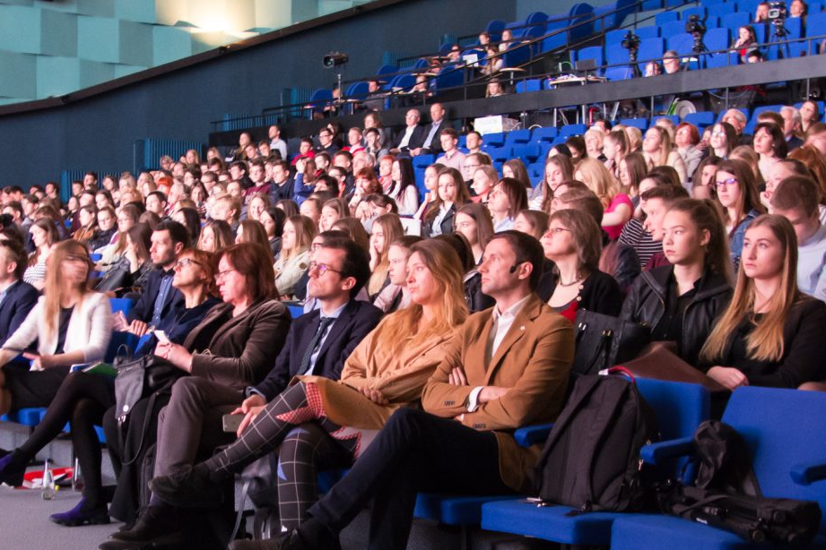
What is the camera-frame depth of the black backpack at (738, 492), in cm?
289.6
